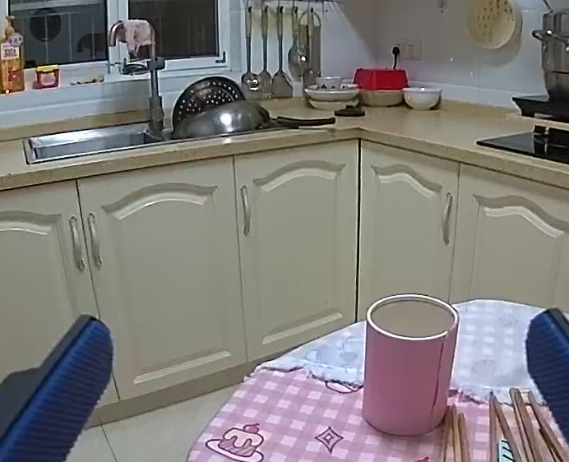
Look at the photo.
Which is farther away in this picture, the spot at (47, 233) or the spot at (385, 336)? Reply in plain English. The farther one is the spot at (47, 233).
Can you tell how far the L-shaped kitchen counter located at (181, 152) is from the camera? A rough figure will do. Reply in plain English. It's 127 centimeters away.
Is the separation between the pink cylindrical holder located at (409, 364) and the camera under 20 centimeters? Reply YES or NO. NO
